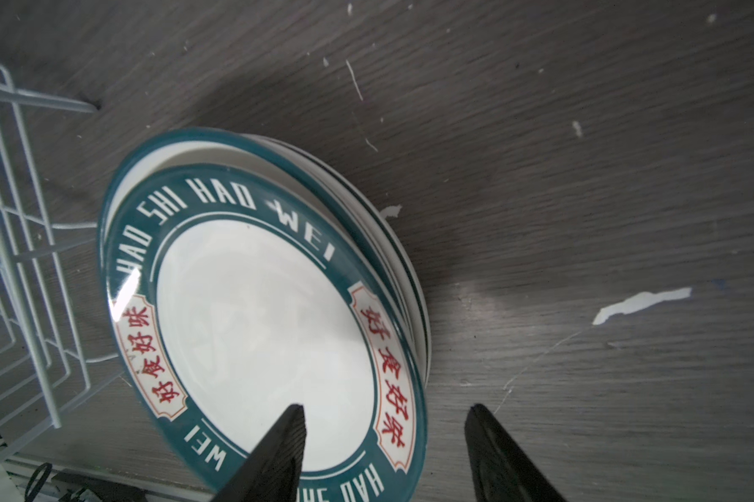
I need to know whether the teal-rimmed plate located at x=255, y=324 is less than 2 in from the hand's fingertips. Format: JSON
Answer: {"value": false}
